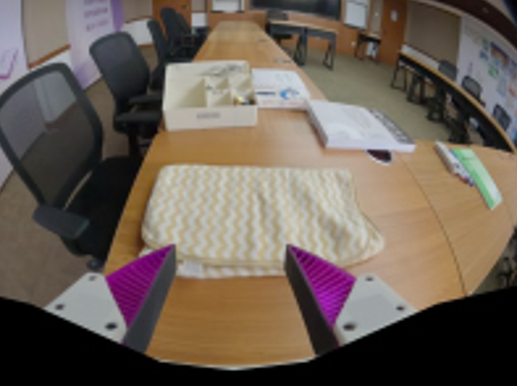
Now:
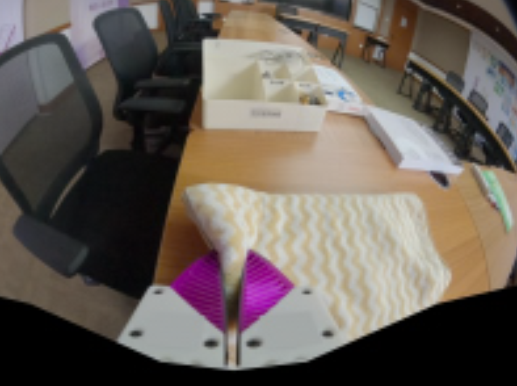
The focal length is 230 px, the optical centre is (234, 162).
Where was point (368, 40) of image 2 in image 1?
[360, 38]
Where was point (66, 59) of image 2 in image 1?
[69, 83]
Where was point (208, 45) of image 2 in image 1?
[170, 69]
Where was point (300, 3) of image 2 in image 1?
[292, 8]
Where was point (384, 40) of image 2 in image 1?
[375, 36]
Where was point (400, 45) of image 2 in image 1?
[392, 39]
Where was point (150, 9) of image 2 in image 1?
[145, 24]
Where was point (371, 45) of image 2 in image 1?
[363, 43]
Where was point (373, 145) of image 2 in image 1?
[306, 132]
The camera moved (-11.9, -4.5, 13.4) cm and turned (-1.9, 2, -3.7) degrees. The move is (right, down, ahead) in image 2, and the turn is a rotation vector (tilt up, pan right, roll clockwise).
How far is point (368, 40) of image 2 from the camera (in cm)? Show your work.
In image 1: (360, 38)
Lens distortion: too large to triangulate
Estimated depth: about 443.4 cm
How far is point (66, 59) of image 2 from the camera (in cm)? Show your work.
In image 1: (69, 83)
Lens distortion: too large to triangulate
Estimated depth: about 52.9 cm
